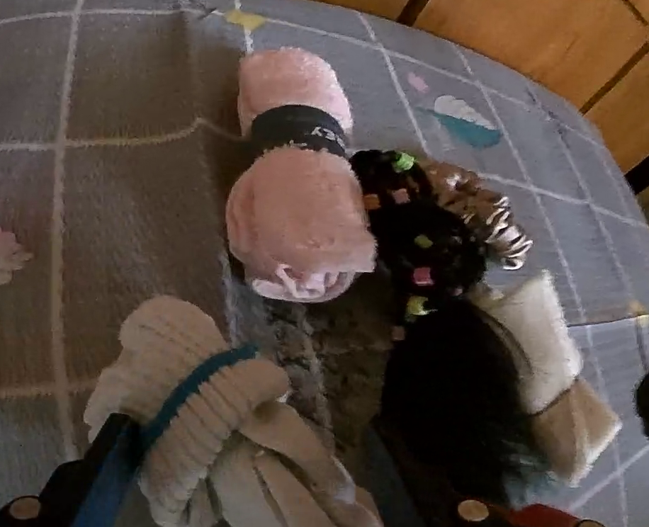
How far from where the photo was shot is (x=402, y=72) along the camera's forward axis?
290 mm

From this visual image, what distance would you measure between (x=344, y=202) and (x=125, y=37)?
0.160 metres

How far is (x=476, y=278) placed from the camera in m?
0.165

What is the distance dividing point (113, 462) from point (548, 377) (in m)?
0.185

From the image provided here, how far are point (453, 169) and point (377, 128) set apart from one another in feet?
0.161

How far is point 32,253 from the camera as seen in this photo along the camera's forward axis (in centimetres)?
13.1

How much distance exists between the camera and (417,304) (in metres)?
0.161

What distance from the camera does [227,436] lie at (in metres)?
0.097

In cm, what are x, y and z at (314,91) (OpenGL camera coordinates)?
(-0.2, 7.5, -18.0)

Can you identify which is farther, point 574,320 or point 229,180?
point 574,320

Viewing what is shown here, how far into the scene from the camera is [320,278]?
151 millimetres

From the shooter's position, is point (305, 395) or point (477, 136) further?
point (477, 136)

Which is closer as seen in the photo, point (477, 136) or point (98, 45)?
point (98, 45)

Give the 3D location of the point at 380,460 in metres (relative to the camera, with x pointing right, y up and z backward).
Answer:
(0.015, -0.046, -0.097)

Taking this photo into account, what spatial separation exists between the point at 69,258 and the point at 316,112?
11.2cm

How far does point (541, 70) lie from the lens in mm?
473

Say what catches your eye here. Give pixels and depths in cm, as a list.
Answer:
- cream gloves (224,422): 9.7 cm

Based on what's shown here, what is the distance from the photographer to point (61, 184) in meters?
0.148
